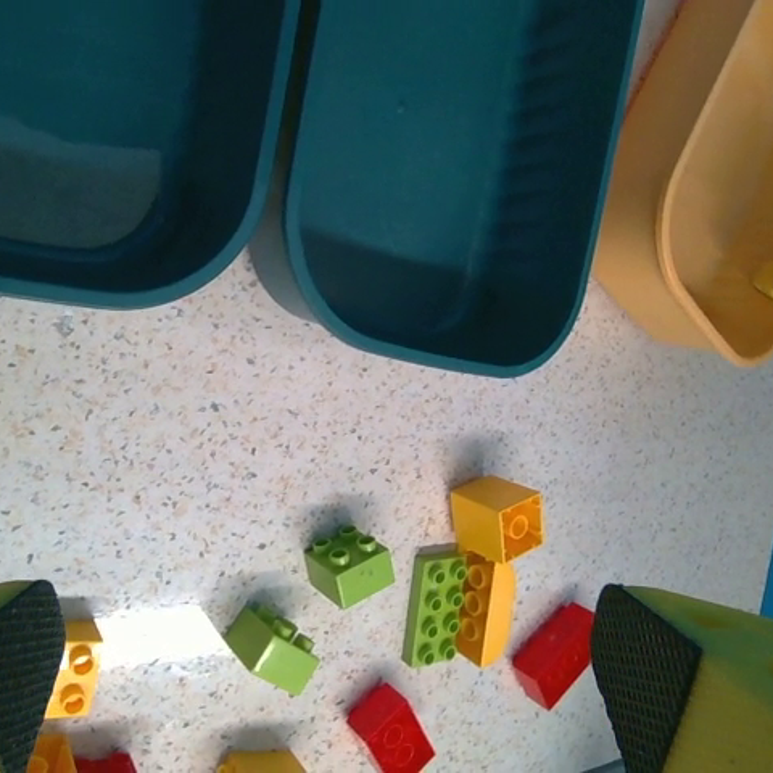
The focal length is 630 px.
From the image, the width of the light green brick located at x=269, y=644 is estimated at 2.7 cm.
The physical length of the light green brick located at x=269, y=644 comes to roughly 4.2 cm.
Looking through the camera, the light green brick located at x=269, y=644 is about 27.6 cm away.
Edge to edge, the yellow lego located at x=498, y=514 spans 4.7 cm.
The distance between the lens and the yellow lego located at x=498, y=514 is 32.4 cm.
